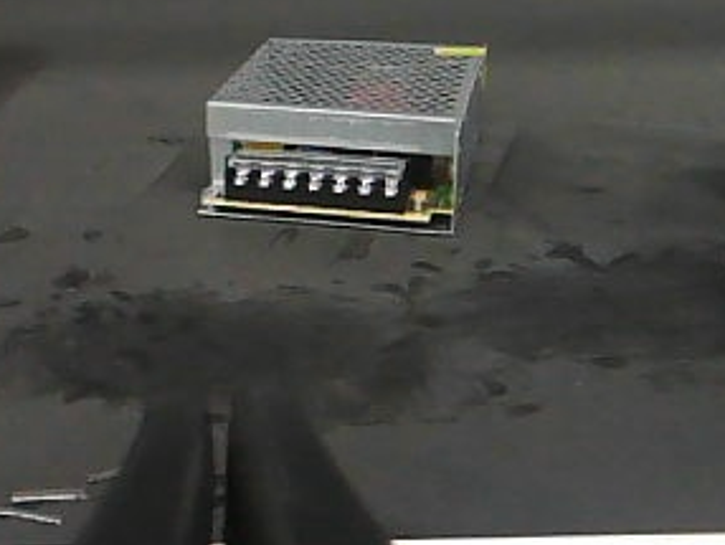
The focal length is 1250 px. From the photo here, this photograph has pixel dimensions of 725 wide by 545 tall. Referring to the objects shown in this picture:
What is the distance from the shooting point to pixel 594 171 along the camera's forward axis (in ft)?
1.712

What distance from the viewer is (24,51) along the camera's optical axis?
69.1cm

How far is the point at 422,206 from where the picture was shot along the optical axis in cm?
46.1

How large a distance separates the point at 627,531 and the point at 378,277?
0.145 metres

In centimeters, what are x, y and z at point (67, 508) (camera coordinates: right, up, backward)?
(-7.1, -5.7, -30.2)

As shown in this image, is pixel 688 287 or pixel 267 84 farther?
pixel 267 84

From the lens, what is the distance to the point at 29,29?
74.2 cm

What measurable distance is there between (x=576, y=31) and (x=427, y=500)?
1.569ft

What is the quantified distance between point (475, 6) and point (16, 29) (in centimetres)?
28.9

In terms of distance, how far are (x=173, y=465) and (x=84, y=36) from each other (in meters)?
0.664

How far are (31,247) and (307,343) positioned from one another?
124mm

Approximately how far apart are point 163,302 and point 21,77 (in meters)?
0.292

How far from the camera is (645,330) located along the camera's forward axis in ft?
1.299

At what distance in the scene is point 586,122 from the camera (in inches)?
22.79

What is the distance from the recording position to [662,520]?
30.9 cm

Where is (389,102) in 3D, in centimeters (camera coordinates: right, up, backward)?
(1.0, 6.4, -47.1)

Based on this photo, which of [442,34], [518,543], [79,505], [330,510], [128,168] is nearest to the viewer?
[330,510]

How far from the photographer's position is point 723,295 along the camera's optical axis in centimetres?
42.0

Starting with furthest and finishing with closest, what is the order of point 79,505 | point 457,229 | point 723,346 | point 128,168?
point 128,168 → point 457,229 → point 723,346 → point 79,505

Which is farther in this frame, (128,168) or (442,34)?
(442,34)

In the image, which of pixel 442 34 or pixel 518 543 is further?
pixel 442 34

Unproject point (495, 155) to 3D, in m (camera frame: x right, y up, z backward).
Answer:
(0.056, 0.050, -0.537)

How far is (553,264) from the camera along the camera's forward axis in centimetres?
43.8
